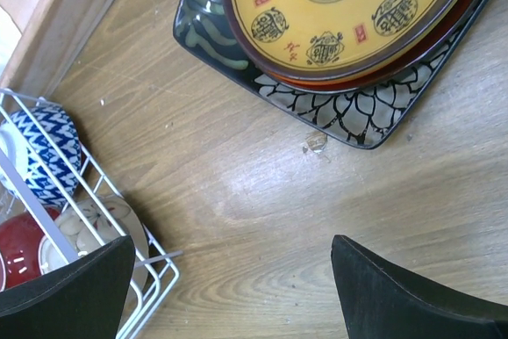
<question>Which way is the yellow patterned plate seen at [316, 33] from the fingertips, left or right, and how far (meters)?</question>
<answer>Roughly 0.050 meters to the right for the yellow patterned plate seen at [316, 33].</answer>
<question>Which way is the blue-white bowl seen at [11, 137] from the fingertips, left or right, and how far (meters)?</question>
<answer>Roughly 0.225 meters to the left for the blue-white bowl seen at [11, 137].</answer>
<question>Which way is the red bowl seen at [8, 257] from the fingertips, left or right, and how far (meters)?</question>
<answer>Roughly 0.234 meters to the left for the red bowl seen at [8, 257].</answer>
